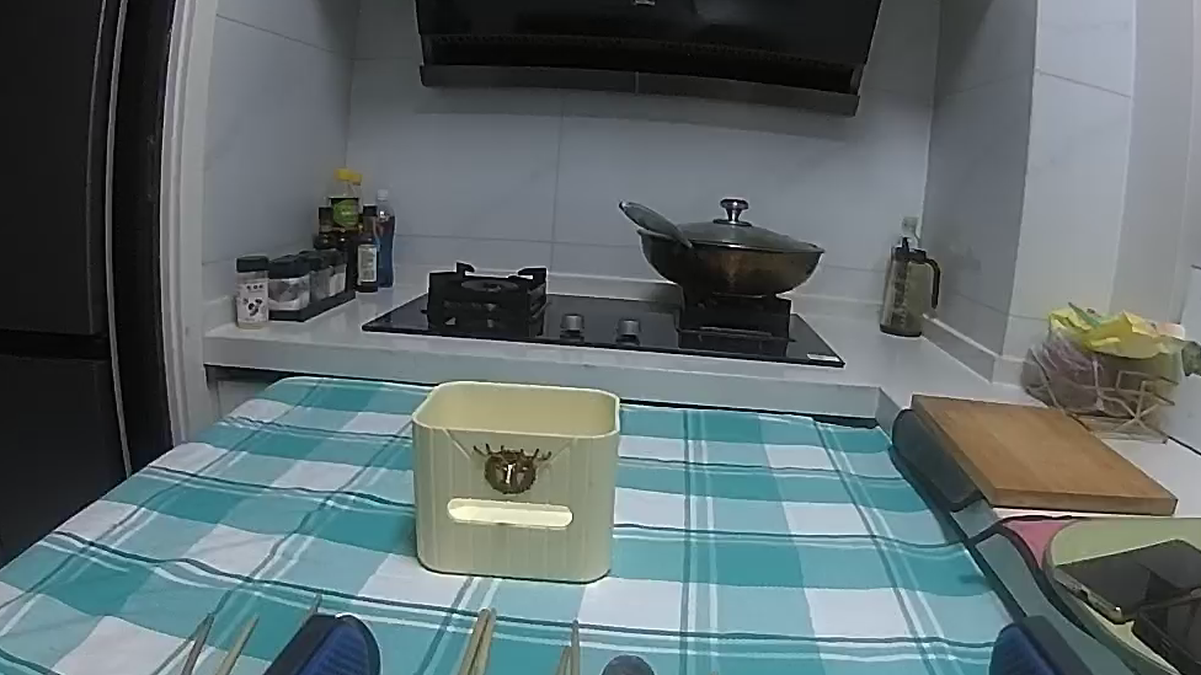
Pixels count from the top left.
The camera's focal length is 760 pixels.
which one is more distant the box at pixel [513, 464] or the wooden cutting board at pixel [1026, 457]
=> That's the wooden cutting board.
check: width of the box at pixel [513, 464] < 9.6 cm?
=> Nope.
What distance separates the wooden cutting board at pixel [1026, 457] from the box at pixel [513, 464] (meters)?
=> Roughly 0.518 m in a straight line.
